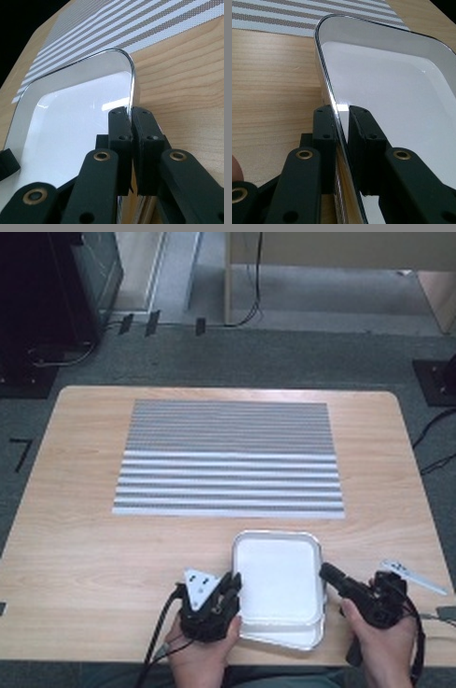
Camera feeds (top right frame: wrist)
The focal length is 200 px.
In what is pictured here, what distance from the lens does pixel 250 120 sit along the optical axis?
127 mm

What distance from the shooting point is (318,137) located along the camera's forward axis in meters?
0.074

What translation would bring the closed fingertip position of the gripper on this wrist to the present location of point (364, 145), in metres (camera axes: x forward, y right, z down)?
(-0.038, 0.009, 0.006)

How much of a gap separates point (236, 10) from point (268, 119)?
0.439 feet

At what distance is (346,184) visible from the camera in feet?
0.259

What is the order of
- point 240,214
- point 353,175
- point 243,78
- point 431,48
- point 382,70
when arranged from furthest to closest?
point 431,48, point 382,70, point 243,78, point 353,175, point 240,214

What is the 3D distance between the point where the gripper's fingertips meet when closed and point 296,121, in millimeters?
43

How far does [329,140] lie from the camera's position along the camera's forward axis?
7.4 centimetres

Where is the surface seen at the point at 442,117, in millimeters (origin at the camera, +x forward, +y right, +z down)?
(178, 81, 4)

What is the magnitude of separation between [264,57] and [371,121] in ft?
0.410

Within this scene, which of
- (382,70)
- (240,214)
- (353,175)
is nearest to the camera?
(240,214)

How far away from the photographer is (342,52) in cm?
16.5

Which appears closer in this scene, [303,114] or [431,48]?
[303,114]

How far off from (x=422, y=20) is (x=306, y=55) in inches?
11.56

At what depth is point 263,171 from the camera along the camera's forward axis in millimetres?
112

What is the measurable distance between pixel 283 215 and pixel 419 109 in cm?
14.9

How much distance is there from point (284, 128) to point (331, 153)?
0.070 m

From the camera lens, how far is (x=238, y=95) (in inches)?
5.28

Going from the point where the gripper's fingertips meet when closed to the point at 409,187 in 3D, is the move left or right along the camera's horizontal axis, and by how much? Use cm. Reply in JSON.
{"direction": "right", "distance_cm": 1.9}

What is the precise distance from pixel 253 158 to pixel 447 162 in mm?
132

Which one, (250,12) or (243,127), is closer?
(243,127)

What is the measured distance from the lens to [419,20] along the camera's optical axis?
1.256 feet

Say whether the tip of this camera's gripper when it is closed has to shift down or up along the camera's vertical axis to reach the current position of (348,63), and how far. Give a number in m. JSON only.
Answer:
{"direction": "up", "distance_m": 0.045}

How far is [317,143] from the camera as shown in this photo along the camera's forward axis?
7.3cm

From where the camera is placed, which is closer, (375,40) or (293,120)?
(293,120)

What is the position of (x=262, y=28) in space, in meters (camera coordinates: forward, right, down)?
(0.190, -0.080, -0.082)

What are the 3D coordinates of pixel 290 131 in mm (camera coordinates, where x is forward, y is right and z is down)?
(135, -37, 14)
